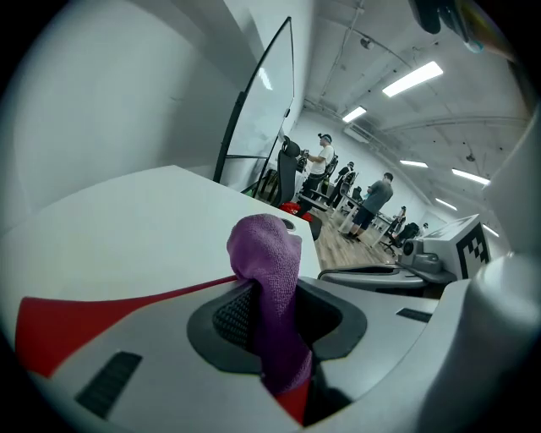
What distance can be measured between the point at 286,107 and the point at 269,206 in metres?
1.387

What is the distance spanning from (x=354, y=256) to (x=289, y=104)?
2463 millimetres

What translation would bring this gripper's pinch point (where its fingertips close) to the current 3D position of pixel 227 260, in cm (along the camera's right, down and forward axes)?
(-8.1, 2.4, 9.1)

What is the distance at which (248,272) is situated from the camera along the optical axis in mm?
98

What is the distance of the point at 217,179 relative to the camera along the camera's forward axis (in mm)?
609

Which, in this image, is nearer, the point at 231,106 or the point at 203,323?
the point at 203,323

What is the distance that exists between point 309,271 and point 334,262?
64.25 inches

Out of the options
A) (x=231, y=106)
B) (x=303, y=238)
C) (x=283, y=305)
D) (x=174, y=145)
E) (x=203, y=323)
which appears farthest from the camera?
(x=231, y=106)

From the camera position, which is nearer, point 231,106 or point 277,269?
point 277,269

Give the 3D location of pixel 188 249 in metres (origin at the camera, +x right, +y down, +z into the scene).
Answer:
(-0.136, 0.057, 0.186)

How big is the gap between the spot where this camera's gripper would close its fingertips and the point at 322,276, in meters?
0.051

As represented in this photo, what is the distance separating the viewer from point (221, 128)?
34.21 inches

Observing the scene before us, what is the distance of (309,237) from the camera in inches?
14.56

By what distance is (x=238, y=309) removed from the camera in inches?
2.87

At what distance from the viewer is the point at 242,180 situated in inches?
77.53

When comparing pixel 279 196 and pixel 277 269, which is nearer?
pixel 277 269

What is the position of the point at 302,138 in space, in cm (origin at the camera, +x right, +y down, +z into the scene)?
(107.3, -267.0, 401.4)

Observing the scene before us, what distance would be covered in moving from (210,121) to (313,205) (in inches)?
37.13

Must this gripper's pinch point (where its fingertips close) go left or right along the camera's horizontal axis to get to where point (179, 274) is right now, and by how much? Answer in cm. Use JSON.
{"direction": "left", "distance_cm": 13.5}

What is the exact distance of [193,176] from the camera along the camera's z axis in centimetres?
42.6

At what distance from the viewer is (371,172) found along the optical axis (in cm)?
398.3

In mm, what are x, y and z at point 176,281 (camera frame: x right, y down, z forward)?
(-126, 89, 136)

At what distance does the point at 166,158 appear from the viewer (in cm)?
53.5

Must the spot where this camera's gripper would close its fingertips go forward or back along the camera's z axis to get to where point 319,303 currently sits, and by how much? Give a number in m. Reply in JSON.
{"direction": "back", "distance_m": 0.041}

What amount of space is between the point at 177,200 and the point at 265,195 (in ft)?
7.830

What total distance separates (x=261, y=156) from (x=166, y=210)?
1.198 m

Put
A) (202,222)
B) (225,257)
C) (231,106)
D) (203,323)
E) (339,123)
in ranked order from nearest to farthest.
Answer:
(203,323) → (225,257) → (202,222) → (231,106) → (339,123)
